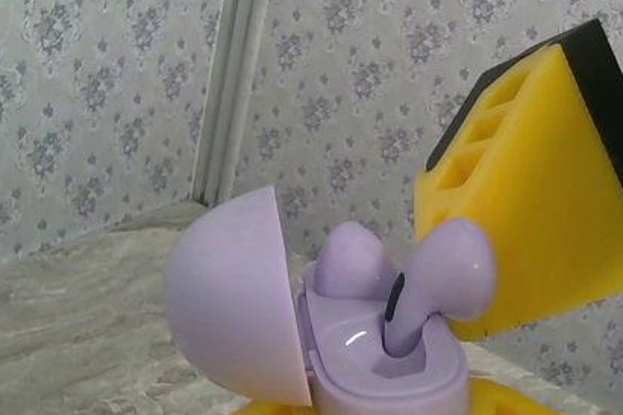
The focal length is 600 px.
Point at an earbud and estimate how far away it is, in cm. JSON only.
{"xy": [446, 277], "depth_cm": 8.6}
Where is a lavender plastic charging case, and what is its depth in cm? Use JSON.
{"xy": [393, 411], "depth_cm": 7.0}
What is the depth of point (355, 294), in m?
0.093
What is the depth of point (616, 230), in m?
0.128
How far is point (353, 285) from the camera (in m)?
0.093
